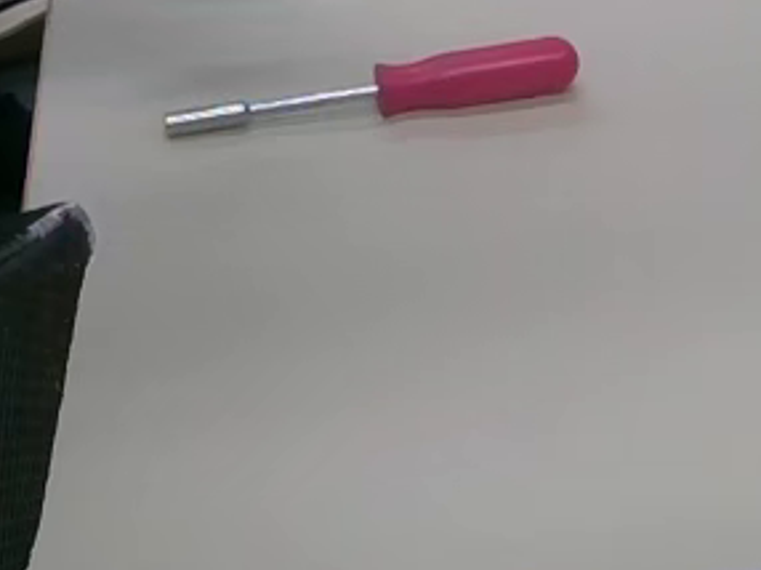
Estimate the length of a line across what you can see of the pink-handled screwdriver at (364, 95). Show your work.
True size ≈ 17.2 cm
Edge pixels: (165, 126), (578, 62)
Size in the image = √((578 − 165)² + (126 − 62)²) = 418 px
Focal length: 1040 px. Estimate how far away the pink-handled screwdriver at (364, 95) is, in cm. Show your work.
Distance from the camera = focal length × true size / size in the image = 1040 × 17.2 / 418 = 42.8 cm
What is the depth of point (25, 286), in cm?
8.6
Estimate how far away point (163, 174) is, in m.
0.409
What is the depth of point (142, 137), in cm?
42.7
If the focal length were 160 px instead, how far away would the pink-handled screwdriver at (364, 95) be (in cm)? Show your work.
Distance from the camera = focal length × true size / size in the image = 160 × 17.2 / 418 = 6.6 cm
